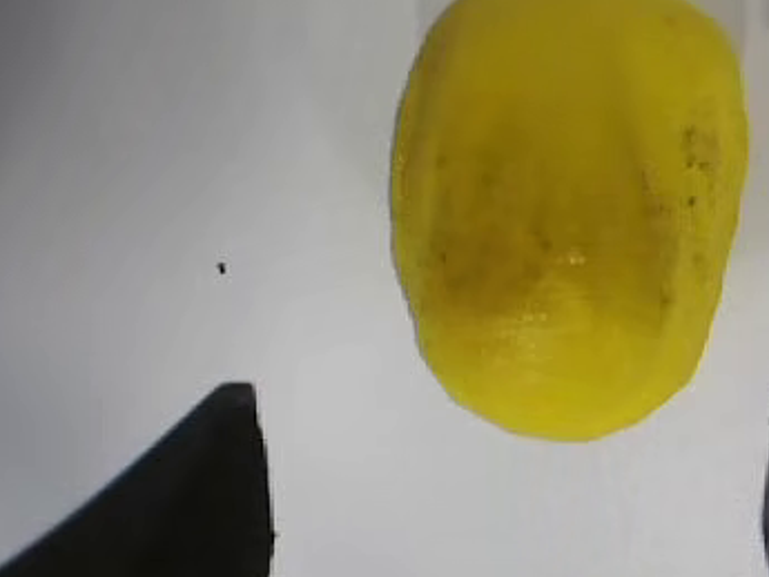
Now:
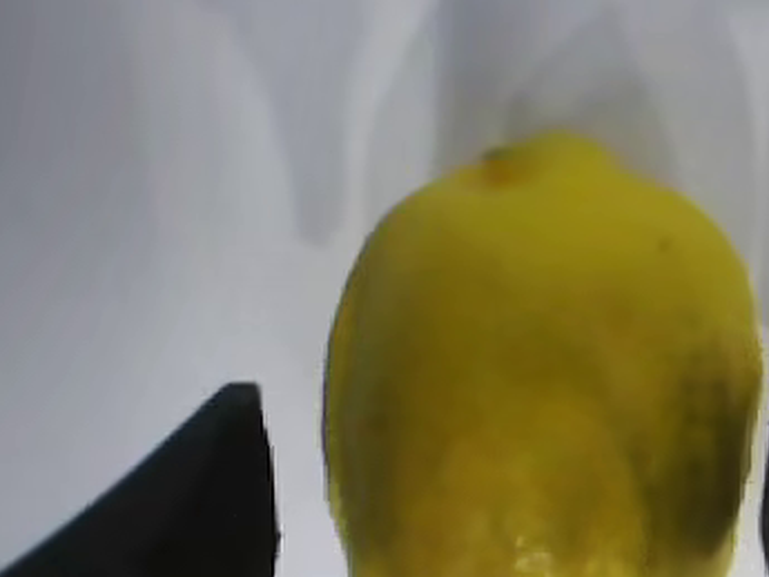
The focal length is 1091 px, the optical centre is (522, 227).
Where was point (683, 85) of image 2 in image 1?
out of view
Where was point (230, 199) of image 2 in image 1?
[307, 18]
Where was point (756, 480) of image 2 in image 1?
[737, 256]
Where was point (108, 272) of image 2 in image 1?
[203, 84]
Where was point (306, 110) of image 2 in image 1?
out of view
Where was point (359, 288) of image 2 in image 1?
[423, 62]
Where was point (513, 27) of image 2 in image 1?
out of view
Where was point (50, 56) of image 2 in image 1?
out of view
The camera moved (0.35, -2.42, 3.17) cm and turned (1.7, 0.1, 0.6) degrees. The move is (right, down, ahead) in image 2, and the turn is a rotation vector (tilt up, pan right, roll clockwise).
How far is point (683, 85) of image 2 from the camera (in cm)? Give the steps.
Match in image 1: out of view, so can't triangulate
Depth ~ 12.9 cm
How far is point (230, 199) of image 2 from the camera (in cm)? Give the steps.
Match in image 1: (307, 18)
Lens distortion: small
With the camera's turn undone = (307, 18) rotated by (-1.7, -0.1, -0.6) degrees = (304, 54)
Parallax in y = 54 - 199 = -145 px
Pixels from centre = 54 - 227 = -173 px
Depth = (focal length * move down - pixels from centre * move ahead) / parallax = (1091 * (-2.42) - (-173) * 3.17) / (-145) = (-2640.22 - (-548.41)) / (-145) = -2091.81 / (-145) = 14.4 cm
